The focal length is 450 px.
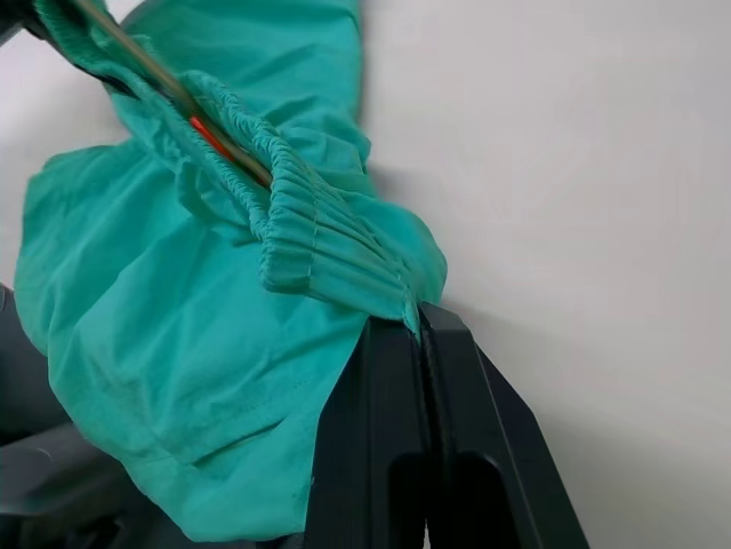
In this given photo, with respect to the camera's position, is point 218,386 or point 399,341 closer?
point 399,341

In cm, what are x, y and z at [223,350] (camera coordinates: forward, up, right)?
(16.3, -2.7, -5.0)

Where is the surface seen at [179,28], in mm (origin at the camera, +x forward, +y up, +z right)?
(286, 159, -117)

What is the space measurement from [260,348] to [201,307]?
0.043 m

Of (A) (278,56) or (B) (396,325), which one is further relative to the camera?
(A) (278,56)

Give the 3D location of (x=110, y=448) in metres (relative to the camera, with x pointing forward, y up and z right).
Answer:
(0.183, -0.071, -0.103)

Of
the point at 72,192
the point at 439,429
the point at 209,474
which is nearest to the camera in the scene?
the point at 439,429

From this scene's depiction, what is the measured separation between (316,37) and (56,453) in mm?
390

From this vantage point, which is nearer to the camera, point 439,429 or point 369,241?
point 439,429

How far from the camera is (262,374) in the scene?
0.495 feet

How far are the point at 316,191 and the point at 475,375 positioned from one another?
0.053 metres

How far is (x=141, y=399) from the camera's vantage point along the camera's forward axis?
0.174m

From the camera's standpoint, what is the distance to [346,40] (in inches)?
10.48

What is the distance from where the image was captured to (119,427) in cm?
18.1

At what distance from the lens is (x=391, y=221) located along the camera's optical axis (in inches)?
5.43

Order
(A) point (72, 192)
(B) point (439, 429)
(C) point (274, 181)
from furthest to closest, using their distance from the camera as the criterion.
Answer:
(A) point (72, 192)
(C) point (274, 181)
(B) point (439, 429)

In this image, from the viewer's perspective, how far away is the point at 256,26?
11.20 inches

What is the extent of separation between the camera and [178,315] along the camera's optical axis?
0.187 metres

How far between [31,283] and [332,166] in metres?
0.178

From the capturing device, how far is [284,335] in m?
0.152

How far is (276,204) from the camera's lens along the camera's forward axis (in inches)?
3.64

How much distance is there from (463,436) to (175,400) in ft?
0.435
